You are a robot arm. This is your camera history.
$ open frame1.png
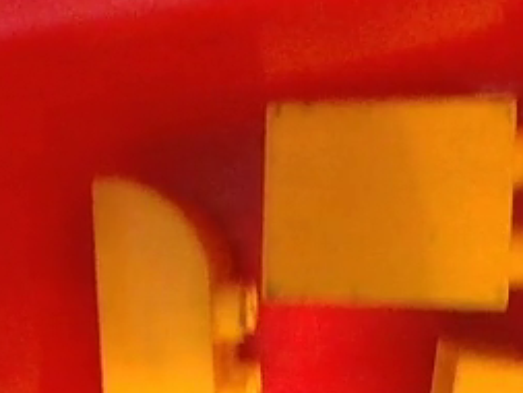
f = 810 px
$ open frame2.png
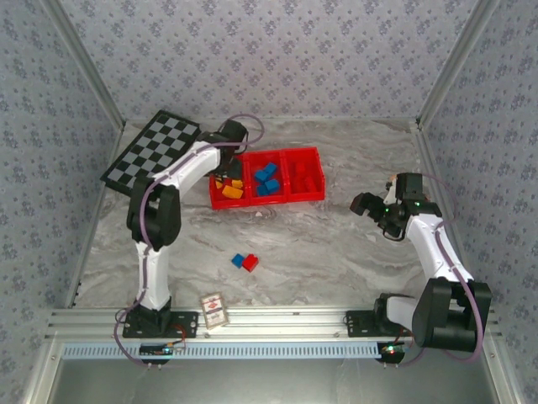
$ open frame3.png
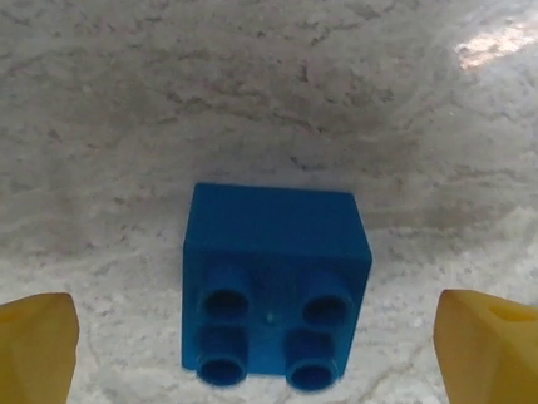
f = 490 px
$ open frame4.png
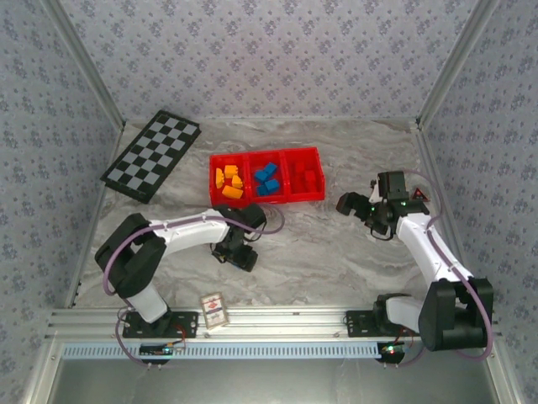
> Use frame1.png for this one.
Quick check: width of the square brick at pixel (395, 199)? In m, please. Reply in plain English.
About 0.038 meters across.
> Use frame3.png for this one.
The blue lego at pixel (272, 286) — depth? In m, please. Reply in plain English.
0.084 meters or so.
